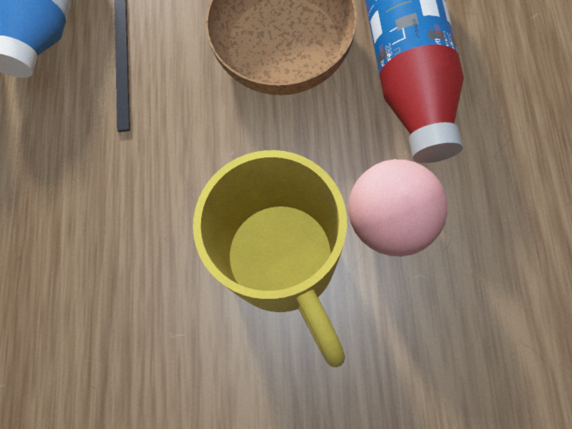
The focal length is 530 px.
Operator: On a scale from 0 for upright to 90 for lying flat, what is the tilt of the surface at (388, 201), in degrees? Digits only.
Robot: 68
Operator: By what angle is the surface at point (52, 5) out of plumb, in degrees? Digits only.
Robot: 20
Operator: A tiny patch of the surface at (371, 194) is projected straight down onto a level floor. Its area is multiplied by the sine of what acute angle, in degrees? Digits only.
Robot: 53
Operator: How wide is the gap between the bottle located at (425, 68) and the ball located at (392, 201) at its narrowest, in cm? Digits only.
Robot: 0.8
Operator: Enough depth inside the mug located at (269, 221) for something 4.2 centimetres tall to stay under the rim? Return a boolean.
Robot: true
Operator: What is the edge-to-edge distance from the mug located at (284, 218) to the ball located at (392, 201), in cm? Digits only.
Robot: 0.9
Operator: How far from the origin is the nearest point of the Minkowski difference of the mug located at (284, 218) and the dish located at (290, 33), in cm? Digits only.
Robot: 6.8
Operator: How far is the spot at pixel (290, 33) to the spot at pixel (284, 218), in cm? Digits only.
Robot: 13.8
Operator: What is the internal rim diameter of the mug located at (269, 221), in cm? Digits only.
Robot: 6.8
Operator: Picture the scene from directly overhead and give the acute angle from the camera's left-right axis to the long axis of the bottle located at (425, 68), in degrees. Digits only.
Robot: 83
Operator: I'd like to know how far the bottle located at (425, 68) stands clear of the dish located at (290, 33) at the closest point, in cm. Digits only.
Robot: 0.8
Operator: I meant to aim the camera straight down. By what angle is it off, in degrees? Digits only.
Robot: 17
